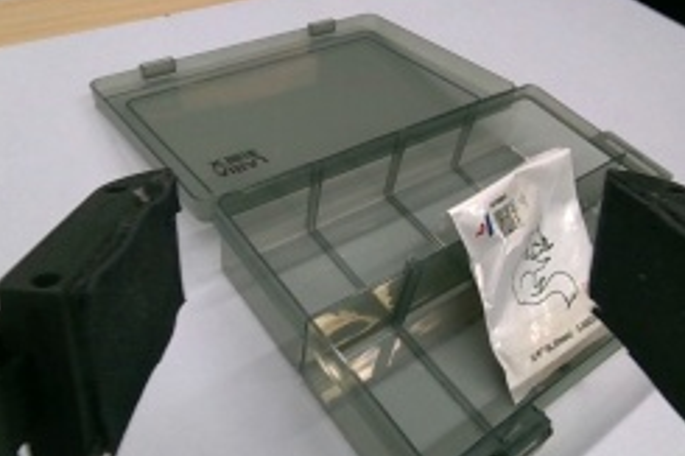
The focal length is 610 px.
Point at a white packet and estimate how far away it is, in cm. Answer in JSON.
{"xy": [521, 222], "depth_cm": 24.8}
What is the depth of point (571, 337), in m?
0.25
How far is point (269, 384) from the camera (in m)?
0.23
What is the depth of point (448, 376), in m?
0.24
